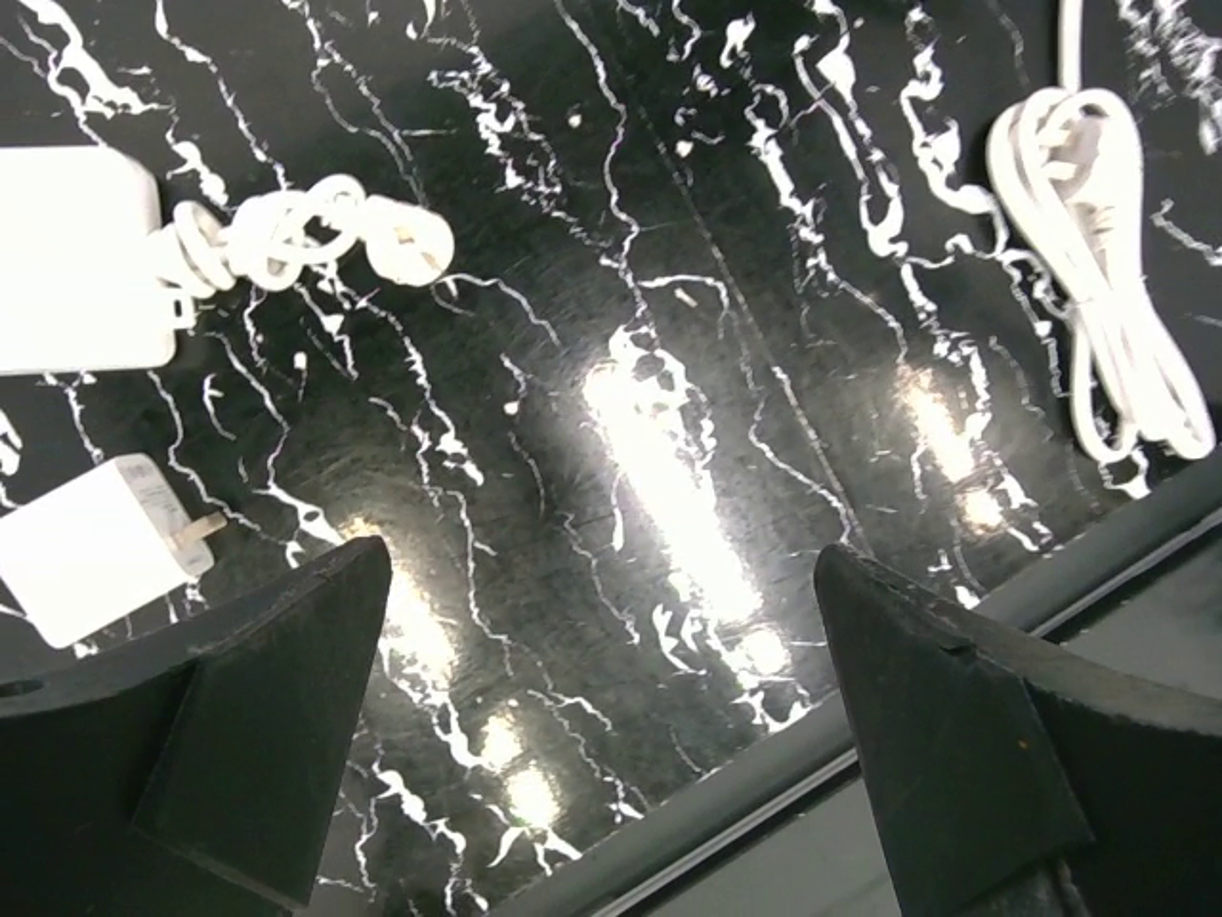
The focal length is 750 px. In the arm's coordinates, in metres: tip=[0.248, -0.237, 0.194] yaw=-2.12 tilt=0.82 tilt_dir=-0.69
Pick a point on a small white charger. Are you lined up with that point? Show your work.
Small white charger: at (92, 554)
Going straight down, the gripper lands at: (547, 486)
Error right in the picture ≈ -0.173 m
Error up in the picture ≈ -0.024 m
Picture right, in the arm's axes = (cos(yaw), sin(yaw)) = (cos(-2.12), sin(-2.12)) = (-0.522, -0.853)
Picture up, in the arm's axes = (-sin(yaw), cos(yaw)) = (0.853, -0.522)
Move = error right × picture right + error up × picture up = -0.173 × (-0.522, -0.853) + (-0.024) × (0.853, -0.522) = (0.070, 0.160) m
Target = tip + move = (0.248, -0.237) + (0.070, 0.160) = (0.318, -0.077) m
Length of the move = √(0.070² + 0.160²) = 0.175 m
Lined up (within 0.02 m)? 0.175 ≥ 0.02, so no
